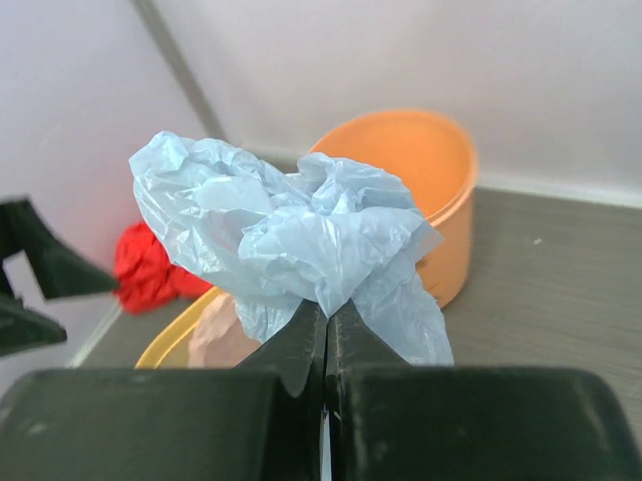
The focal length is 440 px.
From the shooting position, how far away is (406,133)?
646mm

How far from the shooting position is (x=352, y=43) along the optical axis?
74.7 centimetres

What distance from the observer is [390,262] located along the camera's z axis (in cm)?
14.9

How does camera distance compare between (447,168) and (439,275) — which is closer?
(439,275)

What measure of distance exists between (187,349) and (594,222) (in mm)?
659

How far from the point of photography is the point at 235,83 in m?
0.96

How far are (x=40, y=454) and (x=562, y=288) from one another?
0.73 meters

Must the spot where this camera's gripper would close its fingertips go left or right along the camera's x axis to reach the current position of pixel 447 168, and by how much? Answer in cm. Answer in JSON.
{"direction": "right", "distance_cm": 18.4}

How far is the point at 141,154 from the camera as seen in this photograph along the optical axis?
16.4 cm

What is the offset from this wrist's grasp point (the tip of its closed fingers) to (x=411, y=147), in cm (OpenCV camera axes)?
(13.7, -16.1, 51.0)

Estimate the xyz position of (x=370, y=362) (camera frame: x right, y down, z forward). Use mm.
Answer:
(10, 23, 82)

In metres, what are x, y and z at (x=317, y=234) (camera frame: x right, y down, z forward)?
(-0.001, -0.002, 0.133)

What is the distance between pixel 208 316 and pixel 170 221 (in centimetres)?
30.2

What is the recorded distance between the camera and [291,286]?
0.13m

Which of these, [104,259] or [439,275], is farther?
[104,259]

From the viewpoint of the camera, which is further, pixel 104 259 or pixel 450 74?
pixel 104 259

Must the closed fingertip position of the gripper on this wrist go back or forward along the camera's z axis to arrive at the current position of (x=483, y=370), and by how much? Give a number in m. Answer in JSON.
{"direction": "back", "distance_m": 0.116}

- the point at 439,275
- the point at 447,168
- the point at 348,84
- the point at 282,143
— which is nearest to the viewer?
the point at 439,275

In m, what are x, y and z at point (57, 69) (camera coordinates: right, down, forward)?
(-0.461, -0.300, 0.771)

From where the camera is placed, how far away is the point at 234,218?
14.0 cm

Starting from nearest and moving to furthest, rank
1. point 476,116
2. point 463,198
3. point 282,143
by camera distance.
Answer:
point 463,198
point 476,116
point 282,143

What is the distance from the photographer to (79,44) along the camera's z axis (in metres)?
0.79

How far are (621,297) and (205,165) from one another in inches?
26.38

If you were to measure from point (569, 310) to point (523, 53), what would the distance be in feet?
1.26

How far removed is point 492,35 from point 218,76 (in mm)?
588

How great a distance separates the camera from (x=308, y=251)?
0.13 meters

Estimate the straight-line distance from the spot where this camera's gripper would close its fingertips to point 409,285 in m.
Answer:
0.03
